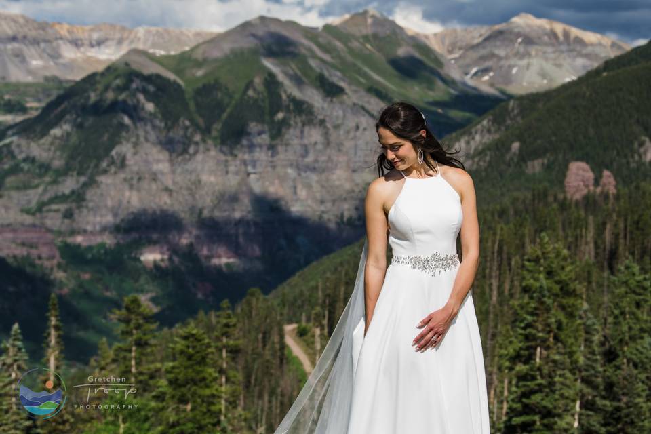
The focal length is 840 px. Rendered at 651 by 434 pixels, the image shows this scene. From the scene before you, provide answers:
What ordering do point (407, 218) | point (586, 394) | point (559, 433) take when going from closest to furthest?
point (407, 218)
point (559, 433)
point (586, 394)

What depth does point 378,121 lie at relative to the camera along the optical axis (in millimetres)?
10727

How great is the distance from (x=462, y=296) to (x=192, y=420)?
4126 cm

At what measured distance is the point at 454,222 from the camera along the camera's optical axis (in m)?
10.5

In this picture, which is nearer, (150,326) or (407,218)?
(407,218)

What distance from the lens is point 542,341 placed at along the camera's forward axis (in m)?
55.6

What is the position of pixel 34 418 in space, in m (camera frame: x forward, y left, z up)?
(43.78, 15.15, -10.52)

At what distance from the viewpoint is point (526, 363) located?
54844 mm

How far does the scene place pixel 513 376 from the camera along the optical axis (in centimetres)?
5653

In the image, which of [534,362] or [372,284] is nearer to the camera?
[372,284]

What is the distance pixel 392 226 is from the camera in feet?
34.9

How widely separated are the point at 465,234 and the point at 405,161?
119 centimetres

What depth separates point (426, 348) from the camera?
34.4ft

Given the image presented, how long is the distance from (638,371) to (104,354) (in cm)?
4823

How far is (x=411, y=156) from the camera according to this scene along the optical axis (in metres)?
10.7

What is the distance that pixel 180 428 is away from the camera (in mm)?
48344

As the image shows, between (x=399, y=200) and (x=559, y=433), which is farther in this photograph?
(x=559, y=433)

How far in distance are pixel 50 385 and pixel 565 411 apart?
32646 mm

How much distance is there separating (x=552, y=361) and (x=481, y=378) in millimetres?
42437

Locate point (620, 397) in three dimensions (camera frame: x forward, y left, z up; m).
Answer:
(46.28, -16.27, -9.96)

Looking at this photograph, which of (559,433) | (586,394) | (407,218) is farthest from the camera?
(586,394)

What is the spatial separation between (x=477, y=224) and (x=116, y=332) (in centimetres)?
5693

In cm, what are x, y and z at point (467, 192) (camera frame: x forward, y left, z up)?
(1073, -181, 32)
